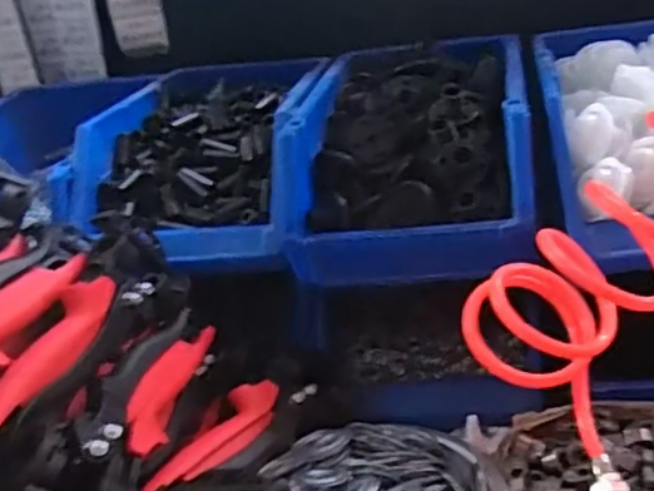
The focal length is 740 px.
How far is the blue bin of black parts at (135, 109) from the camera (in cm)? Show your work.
Edges: (72, 222), (328, 60)
Real size ≈ 29.9 cm
Size in pixels = √((328 − 72)² + (222 − 60)²) = 303 px
Distance from the camera = focal length × real size ÷ size in pixels = 740 × 29.9 ÷ 303 = 73.0 cm
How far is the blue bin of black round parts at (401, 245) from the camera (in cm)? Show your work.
Edges: (283, 161), (533, 161)
Real size ≈ 22.6 cm
Size in pixels = 533 − 283 = 250 px
Distance from the camera = focal length × real size ÷ size in pixels = 740 × 22.6 ÷ 250 = 66.9 cm
